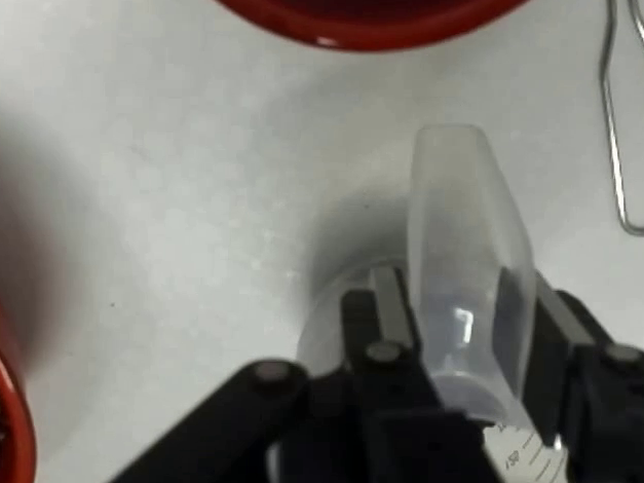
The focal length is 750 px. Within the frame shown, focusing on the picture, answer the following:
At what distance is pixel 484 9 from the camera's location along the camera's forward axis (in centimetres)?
13.5

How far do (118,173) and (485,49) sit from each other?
0.387 ft

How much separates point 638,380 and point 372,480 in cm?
4.9

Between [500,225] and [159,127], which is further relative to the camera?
[159,127]

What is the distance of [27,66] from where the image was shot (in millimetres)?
221

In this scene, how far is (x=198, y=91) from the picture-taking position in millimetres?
224

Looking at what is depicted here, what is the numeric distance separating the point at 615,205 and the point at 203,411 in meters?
0.173

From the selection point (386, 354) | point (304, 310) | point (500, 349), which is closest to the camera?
point (386, 354)

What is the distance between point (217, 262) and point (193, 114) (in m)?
0.052

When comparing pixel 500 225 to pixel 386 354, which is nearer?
pixel 386 354

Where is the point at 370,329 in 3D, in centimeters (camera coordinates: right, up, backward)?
(0.9, -1.6, -14.2)

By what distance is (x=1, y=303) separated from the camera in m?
0.262

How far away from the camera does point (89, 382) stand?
0.278 m

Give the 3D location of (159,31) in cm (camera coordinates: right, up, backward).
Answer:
(-4.7, 6.0, -21.5)

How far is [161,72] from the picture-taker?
0.726ft

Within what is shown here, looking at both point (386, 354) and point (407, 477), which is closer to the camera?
point (407, 477)

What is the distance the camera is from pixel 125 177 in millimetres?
237

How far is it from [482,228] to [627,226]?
0.093m

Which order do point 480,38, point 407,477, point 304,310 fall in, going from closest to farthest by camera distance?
1. point 407,477
2. point 480,38
3. point 304,310

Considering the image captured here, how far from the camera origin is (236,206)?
0.793 feet

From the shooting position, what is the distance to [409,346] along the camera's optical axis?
13.1cm

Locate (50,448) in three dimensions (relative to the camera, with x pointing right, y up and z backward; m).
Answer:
(-0.107, -0.081, -0.296)
